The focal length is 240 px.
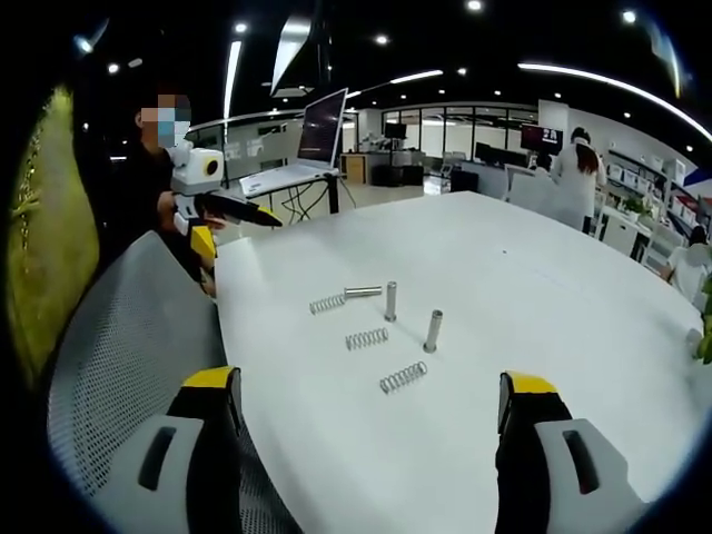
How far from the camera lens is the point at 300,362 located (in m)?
0.258

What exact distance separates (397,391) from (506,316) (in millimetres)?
211

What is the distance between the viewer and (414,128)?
5.267 m

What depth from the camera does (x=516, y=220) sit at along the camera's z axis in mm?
724

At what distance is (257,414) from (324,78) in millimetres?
899

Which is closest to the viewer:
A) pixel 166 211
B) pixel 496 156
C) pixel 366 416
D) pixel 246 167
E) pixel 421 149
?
pixel 366 416

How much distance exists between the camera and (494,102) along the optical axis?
4031 mm

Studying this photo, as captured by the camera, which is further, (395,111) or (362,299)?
(395,111)

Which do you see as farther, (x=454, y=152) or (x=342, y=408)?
(x=454, y=152)

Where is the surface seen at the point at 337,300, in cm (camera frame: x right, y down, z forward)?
(-4.2, 4.5, 36.0)

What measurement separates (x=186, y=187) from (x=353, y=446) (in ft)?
1.200

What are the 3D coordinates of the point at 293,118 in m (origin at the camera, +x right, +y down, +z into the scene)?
(-1.778, -3.797, 4.749)

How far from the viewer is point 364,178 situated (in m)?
4.911

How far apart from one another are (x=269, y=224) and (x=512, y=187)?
3.974ft

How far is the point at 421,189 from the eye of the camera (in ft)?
15.643

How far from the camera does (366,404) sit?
211 mm

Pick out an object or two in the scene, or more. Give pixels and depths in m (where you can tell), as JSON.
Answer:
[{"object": "mesh chair", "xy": [124, 335]}, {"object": "pins", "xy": [389, 302], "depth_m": 0.303}]

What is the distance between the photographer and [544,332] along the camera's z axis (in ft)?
0.891
